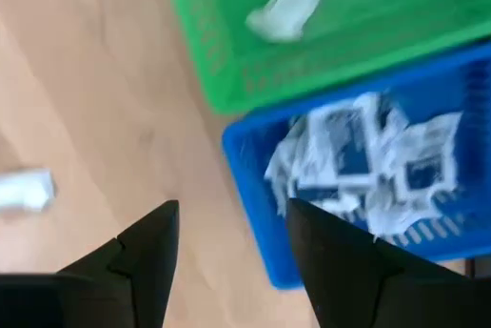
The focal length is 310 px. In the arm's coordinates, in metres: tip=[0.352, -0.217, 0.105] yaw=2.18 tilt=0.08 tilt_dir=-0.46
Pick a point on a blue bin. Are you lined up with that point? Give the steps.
Blue bin: at (472, 156)
Where the gripper would land: (229, 159)
Gap right in the picture ~ 0.154 m
Gap up in the picture ~ -0.014 m
Picture right, in the arm's axes = (cos(yaw), sin(yaw)) = (cos(2.18), sin(2.18)) = (-0.572, 0.820)
Picture up, in the arm's axes = (-sin(yaw), cos(yaw)) = (-0.820, -0.572)
Move = gap right * picture right + gap up * picture up = 0.154 * (-0.572, 0.820) + (-0.014) * (-0.820, -0.572) = (-0.077, 0.134) m
New position = tip + move = (0.352, -0.217) + (-0.077, 0.134) = (0.275, -0.083) m
Length of the move = sqrt((-0.077)**2 + 0.134**2) = 0.155 m
Lined up (within 0.02 m)? 0.155 >= 0.02, so no
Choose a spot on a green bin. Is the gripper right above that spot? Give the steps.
Green bin: at (315, 51)
Where the gripper would land: (229, 159)
Gap right in the picture ~ 0.045 m
Gap up in the picture ~ 0.048 m
Picture right, in the arm's axes = (cos(yaw), sin(yaw)) = (cos(2.18), sin(2.18)) = (-0.572, 0.820)
Picture up, in the arm's axes = (-sin(yaw), cos(yaw)) = (-0.820, -0.572)
Move = gap right * picture right + gap up * picture up = 0.045 * (-0.572, 0.820) + 0.048 * (-0.820, -0.572) = (-0.065, 0.009) m
New position = tip + move = (0.352, -0.217) + (-0.065, 0.009) = (0.287, -0.208) m
Length of the move = sqrt((-0.065)**2 + 0.009**2) = 0.066 m
Lined up (within 0.02 m)? 0.066 >= 0.02, so no
